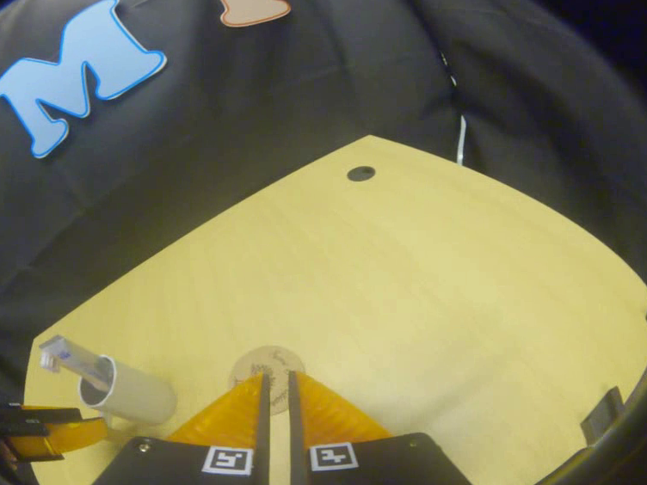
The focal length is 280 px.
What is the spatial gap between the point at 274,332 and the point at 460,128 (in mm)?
759

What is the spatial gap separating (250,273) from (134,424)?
29.5 cm

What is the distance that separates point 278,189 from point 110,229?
38.7cm

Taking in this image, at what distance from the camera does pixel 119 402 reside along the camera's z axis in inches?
6.78

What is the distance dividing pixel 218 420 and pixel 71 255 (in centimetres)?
68.5

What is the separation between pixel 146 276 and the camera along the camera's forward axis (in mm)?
508

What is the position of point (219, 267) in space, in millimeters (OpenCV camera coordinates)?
(-167, 45, 438)

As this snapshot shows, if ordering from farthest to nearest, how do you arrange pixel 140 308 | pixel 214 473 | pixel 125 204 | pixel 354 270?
pixel 125 204 > pixel 140 308 > pixel 354 270 > pixel 214 473

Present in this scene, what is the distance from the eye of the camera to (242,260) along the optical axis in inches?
17.10

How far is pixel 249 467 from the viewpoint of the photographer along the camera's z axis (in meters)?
0.053

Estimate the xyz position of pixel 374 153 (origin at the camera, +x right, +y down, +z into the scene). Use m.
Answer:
(0.117, -0.218, 0.583)

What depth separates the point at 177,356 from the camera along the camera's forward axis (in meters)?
0.303

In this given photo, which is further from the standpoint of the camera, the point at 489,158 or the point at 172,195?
the point at 489,158

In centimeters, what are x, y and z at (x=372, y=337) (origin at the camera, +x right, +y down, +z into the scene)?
(5.3, 10.6, 27.2)

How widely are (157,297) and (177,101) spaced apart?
41.6cm

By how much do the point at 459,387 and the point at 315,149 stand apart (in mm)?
563

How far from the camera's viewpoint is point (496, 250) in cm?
29.9

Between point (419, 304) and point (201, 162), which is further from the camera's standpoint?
point (201, 162)

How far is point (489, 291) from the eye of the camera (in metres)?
0.264

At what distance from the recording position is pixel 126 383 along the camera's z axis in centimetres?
18.7

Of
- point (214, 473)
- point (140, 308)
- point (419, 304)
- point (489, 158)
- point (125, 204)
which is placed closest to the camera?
point (214, 473)

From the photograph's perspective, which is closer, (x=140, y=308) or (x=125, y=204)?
(x=140, y=308)

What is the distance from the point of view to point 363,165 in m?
0.555
